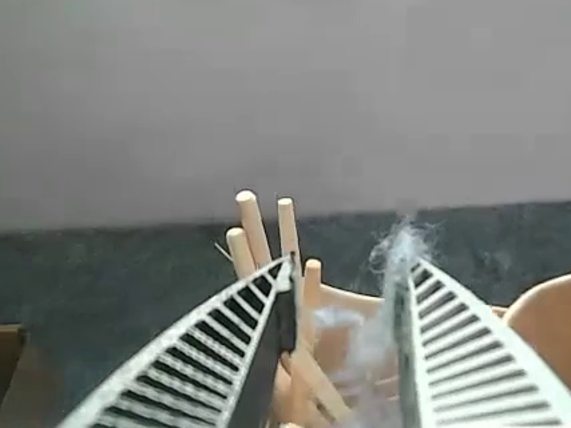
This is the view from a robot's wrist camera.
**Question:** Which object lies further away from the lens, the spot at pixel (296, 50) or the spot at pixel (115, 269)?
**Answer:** the spot at pixel (115, 269)

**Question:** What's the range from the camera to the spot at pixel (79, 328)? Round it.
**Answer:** approximately 38 cm

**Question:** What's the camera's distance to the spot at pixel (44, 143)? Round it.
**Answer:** approximately 38 cm

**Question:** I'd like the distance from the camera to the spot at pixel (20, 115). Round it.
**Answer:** approximately 36 cm

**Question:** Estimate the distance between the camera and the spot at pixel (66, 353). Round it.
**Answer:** approximately 36 cm

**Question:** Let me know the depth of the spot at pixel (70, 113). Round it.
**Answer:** approximately 36 cm

